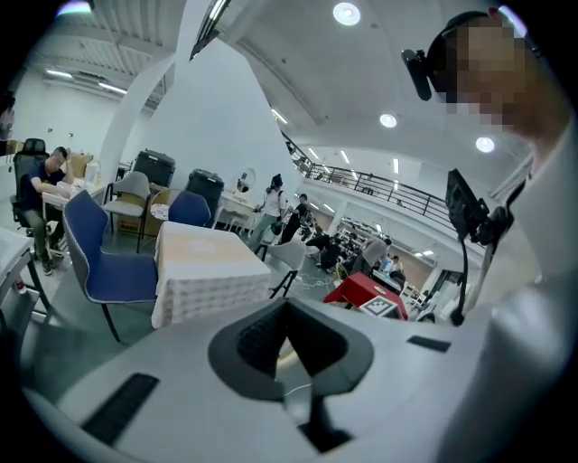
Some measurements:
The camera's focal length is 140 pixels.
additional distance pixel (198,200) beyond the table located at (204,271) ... 0.73 m
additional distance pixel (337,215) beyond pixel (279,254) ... 3.45 m
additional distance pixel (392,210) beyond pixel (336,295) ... 2.43 m
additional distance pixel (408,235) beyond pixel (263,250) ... 2.62 m
